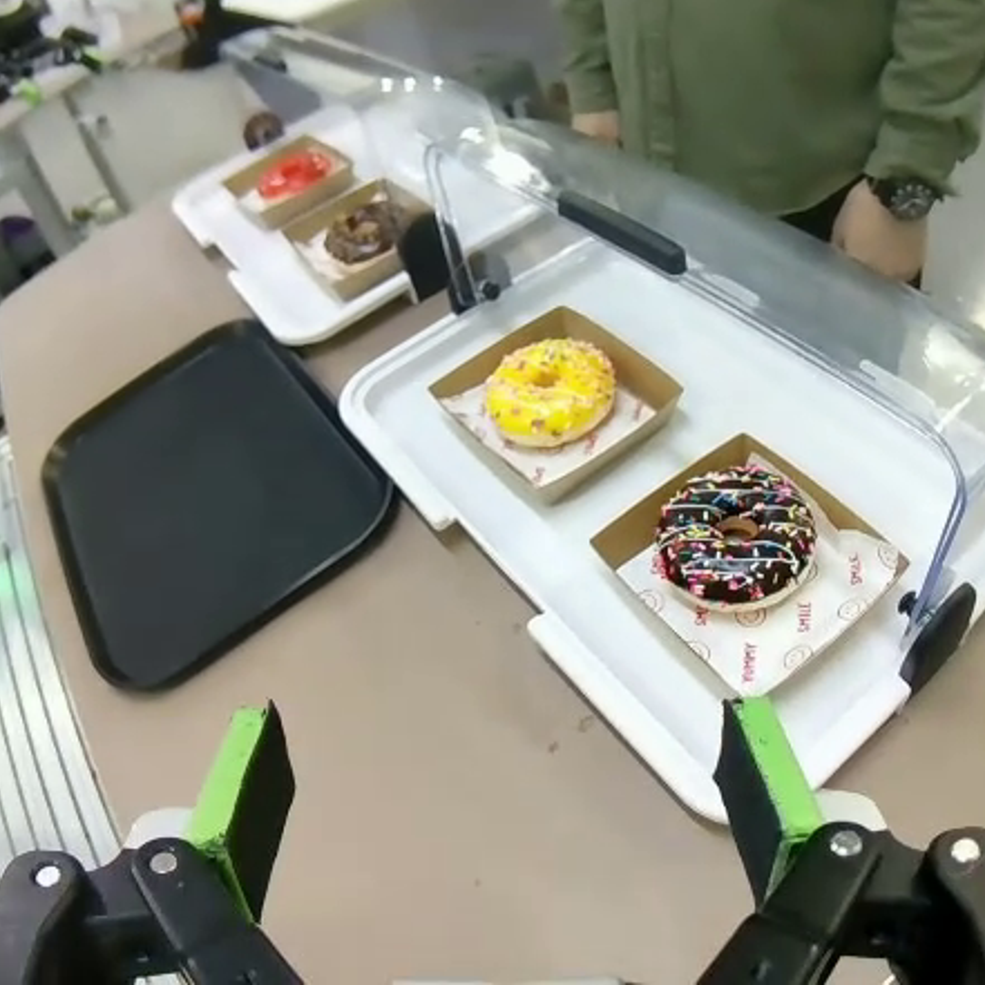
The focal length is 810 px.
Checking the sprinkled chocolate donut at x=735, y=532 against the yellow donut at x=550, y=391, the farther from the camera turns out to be the yellow donut.
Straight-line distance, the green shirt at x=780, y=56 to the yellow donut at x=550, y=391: 34.8 centimetres.
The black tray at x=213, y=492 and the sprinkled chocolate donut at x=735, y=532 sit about 41.1 centimetres from each other.
